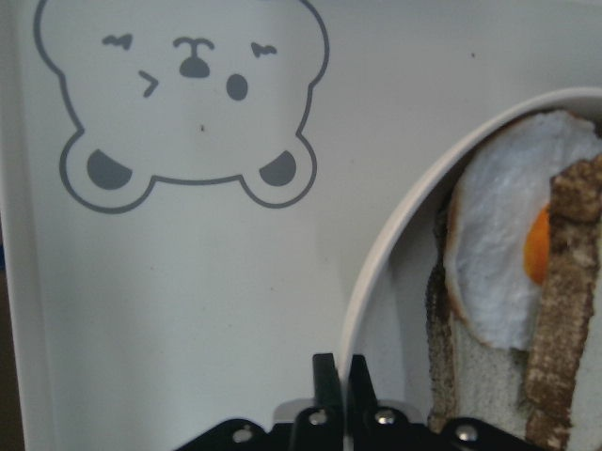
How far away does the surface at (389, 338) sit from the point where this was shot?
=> 7 inches, roughly.
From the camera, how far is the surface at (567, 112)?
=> 6 inches.
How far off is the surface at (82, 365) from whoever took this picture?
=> Around 7 inches.
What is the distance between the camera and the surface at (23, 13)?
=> About 6 inches.
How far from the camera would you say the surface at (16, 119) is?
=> 6 inches from the camera.
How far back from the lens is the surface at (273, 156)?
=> That's 8 inches.
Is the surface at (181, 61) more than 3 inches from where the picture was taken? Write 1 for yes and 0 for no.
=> 1
